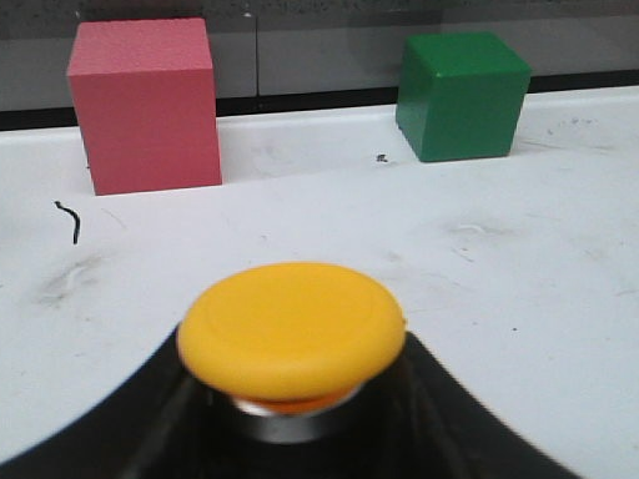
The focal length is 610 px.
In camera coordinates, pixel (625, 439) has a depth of 193 mm.
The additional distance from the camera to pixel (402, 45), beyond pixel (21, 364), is 143 mm.
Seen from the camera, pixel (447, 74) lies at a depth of 290 mm.
